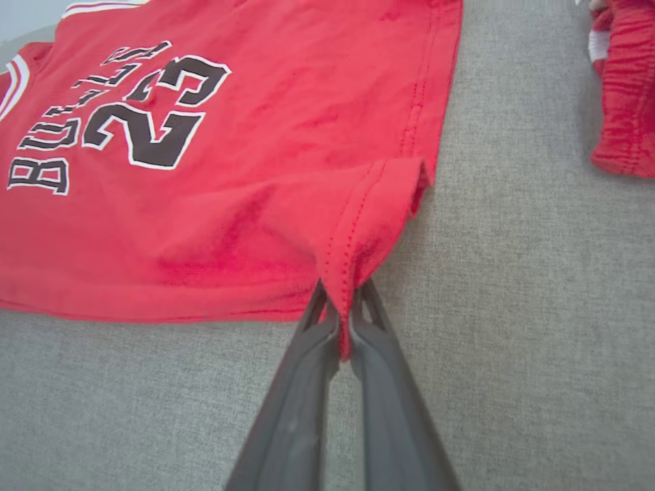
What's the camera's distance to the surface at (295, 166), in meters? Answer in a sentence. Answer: By my estimate, the surface at (295, 166) is 0.17 meters from the camera.
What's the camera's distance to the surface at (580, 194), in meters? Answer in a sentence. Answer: By my estimate, the surface at (580, 194) is 0.13 meters from the camera.
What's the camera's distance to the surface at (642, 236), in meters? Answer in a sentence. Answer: By my estimate, the surface at (642, 236) is 0.12 meters from the camera.
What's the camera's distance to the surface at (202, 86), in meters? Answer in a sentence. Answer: By my estimate, the surface at (202, 86) is 0.22 meters from the camera.
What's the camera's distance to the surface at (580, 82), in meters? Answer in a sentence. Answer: By my estimate, the surface at (580, 82) is 0.15 meters from the camera.
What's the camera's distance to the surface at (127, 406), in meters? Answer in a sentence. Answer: By my estimate, the surface at (127, 406) is 0.15 meters from the camera.
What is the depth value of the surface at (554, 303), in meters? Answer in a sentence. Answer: The z-distance from the camera to the surface at (554, 303) is 0.12 meters.
